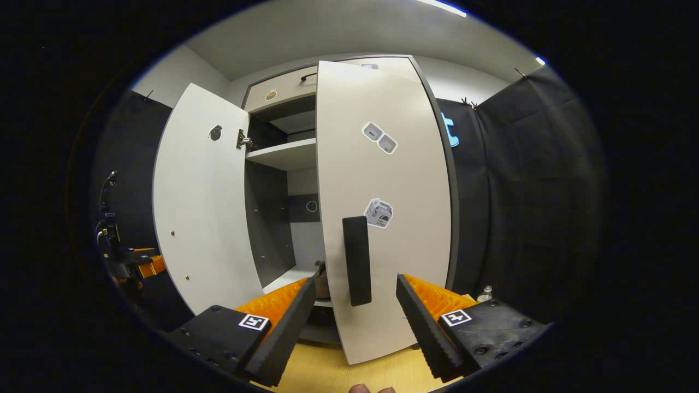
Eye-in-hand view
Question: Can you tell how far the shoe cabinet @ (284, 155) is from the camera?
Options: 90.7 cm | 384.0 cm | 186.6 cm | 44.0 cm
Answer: 44.0 cm

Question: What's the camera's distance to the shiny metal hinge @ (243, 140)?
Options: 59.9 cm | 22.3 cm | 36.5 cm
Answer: 36.5 cm

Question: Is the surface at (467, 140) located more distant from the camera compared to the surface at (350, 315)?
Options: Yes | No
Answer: Yes

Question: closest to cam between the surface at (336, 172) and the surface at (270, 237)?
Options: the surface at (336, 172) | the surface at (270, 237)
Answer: the surface at (336, 172)

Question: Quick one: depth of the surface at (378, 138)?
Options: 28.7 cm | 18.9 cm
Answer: 28.7 cm

